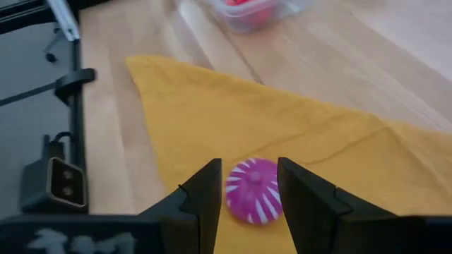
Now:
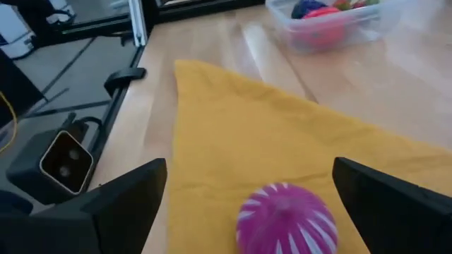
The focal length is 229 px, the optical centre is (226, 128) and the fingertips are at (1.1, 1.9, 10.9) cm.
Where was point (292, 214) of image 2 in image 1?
[262, 181]
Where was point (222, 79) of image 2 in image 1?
[176, 71]
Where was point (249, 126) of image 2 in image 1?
[212, 113]
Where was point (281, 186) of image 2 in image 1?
[251, 162]
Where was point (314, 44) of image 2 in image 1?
[250, 24]
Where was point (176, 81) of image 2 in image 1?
[133, 79]
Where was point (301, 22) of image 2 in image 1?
[237, 7]
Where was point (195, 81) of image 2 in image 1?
[152, 77]
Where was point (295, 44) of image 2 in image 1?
[235, 26]
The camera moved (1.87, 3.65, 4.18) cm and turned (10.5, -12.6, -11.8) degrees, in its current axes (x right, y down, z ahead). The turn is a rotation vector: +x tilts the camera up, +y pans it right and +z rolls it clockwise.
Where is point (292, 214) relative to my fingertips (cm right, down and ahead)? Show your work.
Match in image 1: (262, 181)
Lens distortion: small
Corrected for the turn = (262, 181) rotated by (-10.5, 12.6, 11.8) degrees = (302, 245)
Shift in y = 245 − 214 = 31 px
Pixels from centre = 245 − 128 = 117 px
Depth = (focal length × move down − pixels from centre × move ahead) ÷ shift = (229 × 3.65 − 117 × 4.18) ÷ 31 = (835.85 − 489.06) ÷ 31 = 346.79 ÷ 31 = 11.2 cm
Right of the camera = (x − centre x) × depth ÷ focal length = (292 − 226) × 11.2 ÷ 229 = 3.2 cm
Down from the camera = (y − centre y) × depth ÷ focal length = (214 − 128) × 11.2 ÷ 229 = 4.2 cm
Offset = (right, down, depth) − fingertips = (3.2, 4.2, 11.2) − (1.1, 1.9, 10.9) = (2.1, 2.3, 0.3) cm
If I closed now, would that point be between the fingertips? no
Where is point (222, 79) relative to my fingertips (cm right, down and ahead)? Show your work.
Match in image 1: (176, 71)
Lens distortion: small
Corrected for the turn = (176, 71) rotated by (-10.5, 12.6, 11.8) degrees = (235, 111)
Shift in y = 111 − 79 = 32 px
Pixels from centre = 111 − 128 = -17 px
Depth = (focal length × move down − pixels from centre × move ahead) ÷ shift = (229 × 3.65 − (-17) × 4.18) ÷ 32 = (835.85 − (-71.06)) ÷ 32 = 906.91 ÷ 32 = 28.3 cm
Right of the camera = (x − centre x) × depth ÷ focal length = (222 − 226) × 28.3 ÷ 229 = -0.5 cm
Down from the camera = (y − centre y) × depth ÷ focal length = (79 − 128) × 28.3 ÷ 229 = -6.1 cm
Offset = (right, down, depth) − fingertips = (-0.5, -6.1, 28.3) − (1.1, 1.9, 10.9) = (-1.6, -8.0, 17.4) cm
If I closed now, would that point be between the fingertips? no
